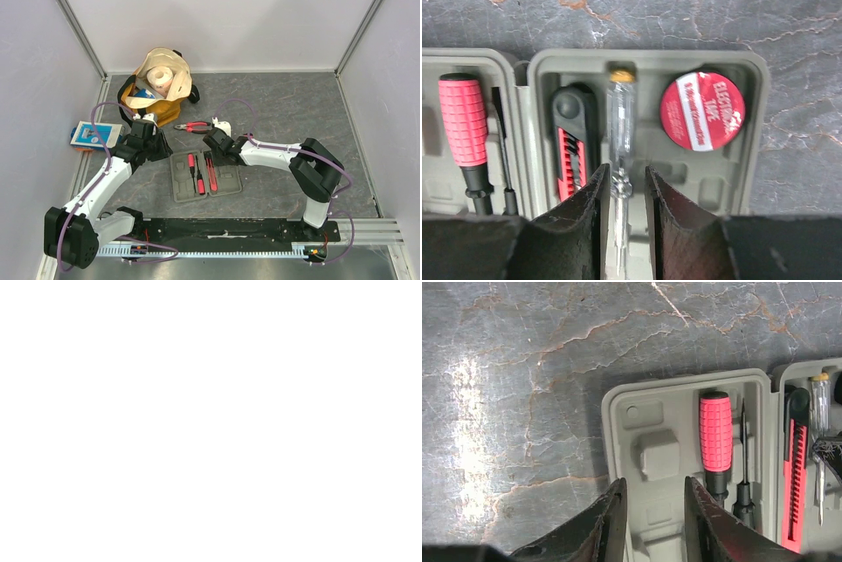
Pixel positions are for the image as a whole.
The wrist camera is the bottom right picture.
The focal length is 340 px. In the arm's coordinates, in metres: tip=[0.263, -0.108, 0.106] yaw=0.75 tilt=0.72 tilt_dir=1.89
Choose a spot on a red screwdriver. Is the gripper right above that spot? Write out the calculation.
Red screwdriver: pixel (716, 432)
Where the gripper would land: (615, 450)
Gap right in the picture ≈ 0.071 m
Gap up in the picture ≈ 0.007 m
Picture right, in the arm's axes = (cos(yaw), sin(yaw)) = (cos(0.75), sin(0.75)) = (0.732, 0.682)
Picture up, in the arm's axes = (-sin(yaw), cos(yaw)) = (-0.682, 0.732)
Move = gap right * picture right + gap up * picture up = 0.071 * (0.732, 0.682) + 0.007 * (-0.682, 0.732) = (0.047, 0.054) m
Target = tip + move = (0.263, -0.108) + (0.047, 0.054) = (0.310, -0.054) m
Distance to move = sqrt(0.047^2 + 0.054^2) = 0.072 m
Lined up (within 0.02 m)? 0.072 >= 0.02, so no
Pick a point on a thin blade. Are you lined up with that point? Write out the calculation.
Thin blade: pixel (744, 457)
Where the gripper would land: (615, 450)
Gap right in the picture ≈ 0.098 m
Gap up in the picture ≈ -0.015 m
Picture right, in the arm's axes = (cos(yaw), sin(yaw)) = (cos(0.75), sin(0.75)) = (0.732, 0.682)
Picture up, in the arm's axes = (-sin(yaw), cos(yaw)) = (-0.682, 0.732)
Move = gap right * picture right + gap up * picture up = 0.098 * (0.732, 0.682) + (-0.015) * (-0.682, 0.732) = (0.082, 0.056) m
Target = tip + move = (0.263, -0.108) + (0.082, 0.056) = (0.345, -0.052) m
Distance to move = sqrt(0.082^2 + 0.056^2) = 0.099 m
Lined up (within 0.02 m)? 0.099 >= 0.02, so no
